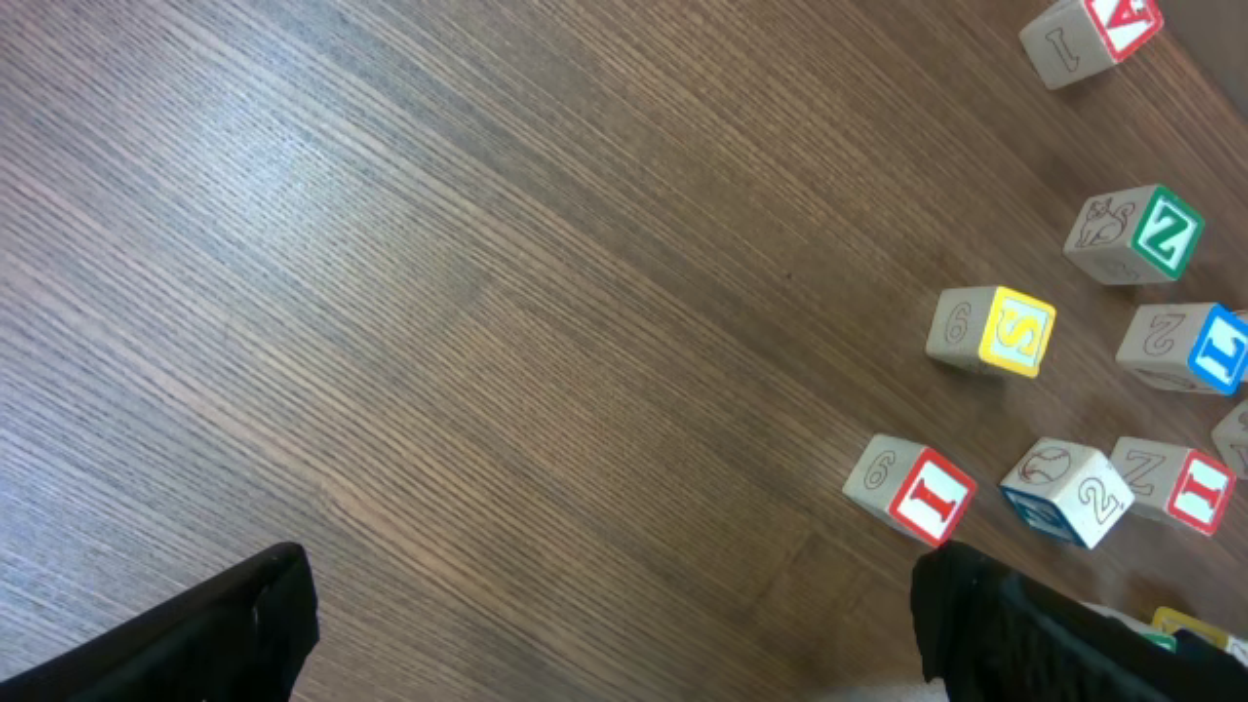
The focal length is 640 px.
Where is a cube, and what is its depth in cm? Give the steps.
Pixel: (1067, 494)
Opposite edges: (1033, 526), (1102, 457)
Span in the image = √((1102 − 1033)² + (526 − 457)²) = 98 px
True span ≈ 4.0 cm
Depth = focal length × true span / span in the image = 640 × 4.0 / 98 = 26.1 cm
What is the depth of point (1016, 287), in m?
0.280
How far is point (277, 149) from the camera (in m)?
0.212
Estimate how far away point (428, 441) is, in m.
0.225
